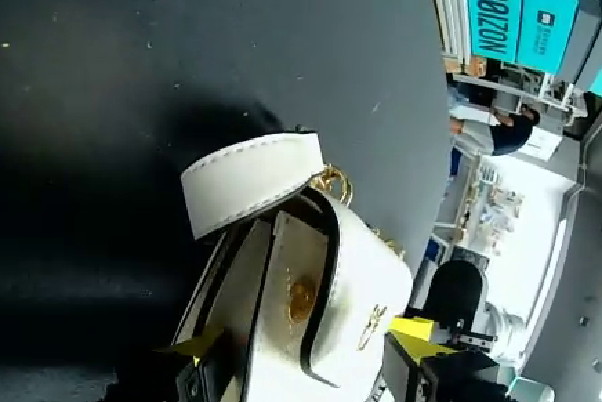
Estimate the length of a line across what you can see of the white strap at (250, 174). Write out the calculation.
Actual size ≈ 2.0 cm
Opposite edges: (236, 144), (265, 206)
Size in pixels = sqrt((265 - 236)^2 + (206 - 144)^2) = 68 px
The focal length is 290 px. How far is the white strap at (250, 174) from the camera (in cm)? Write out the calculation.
Depth = focal length * actual size / size in pixels = 290 * 2.0 / 68 = 8.5 cm
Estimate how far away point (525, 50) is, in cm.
54.7
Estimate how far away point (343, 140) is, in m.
0.166
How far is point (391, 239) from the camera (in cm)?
33.6
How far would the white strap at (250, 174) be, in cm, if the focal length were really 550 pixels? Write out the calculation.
Depth = focal length * actual size / size in pixels = 550 * 2.0 / 68 = 16.2 cm
